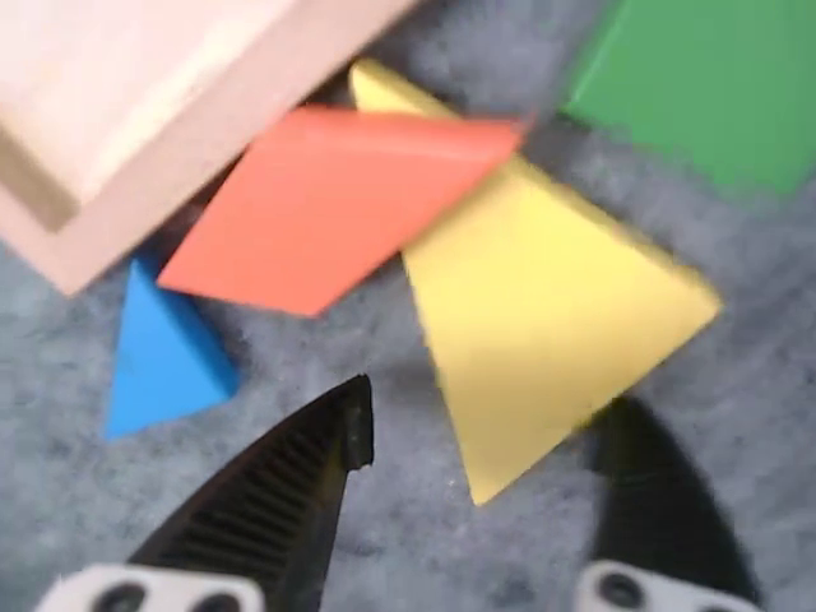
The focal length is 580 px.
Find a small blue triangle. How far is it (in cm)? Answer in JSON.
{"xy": [160, 358], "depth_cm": 12.0}
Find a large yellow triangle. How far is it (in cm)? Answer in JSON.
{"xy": [548, 320], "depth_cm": 10.4}
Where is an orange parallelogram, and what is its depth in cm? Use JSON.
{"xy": [333, 205], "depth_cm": 9.3}
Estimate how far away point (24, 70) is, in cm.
10.2
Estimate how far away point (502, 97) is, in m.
0.095
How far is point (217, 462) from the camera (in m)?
0.147
